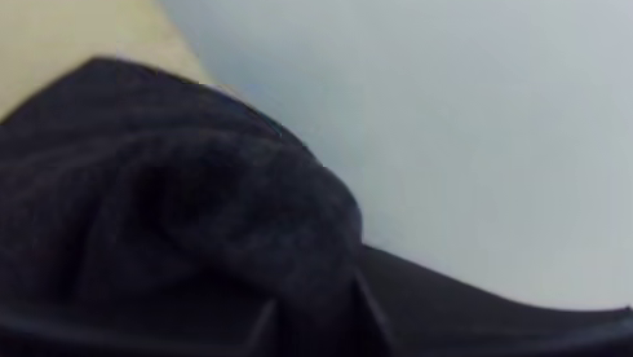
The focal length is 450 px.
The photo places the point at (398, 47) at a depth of 303 mm.
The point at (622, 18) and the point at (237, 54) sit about 295 mm from each other.
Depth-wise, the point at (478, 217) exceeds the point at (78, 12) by 118 mm.
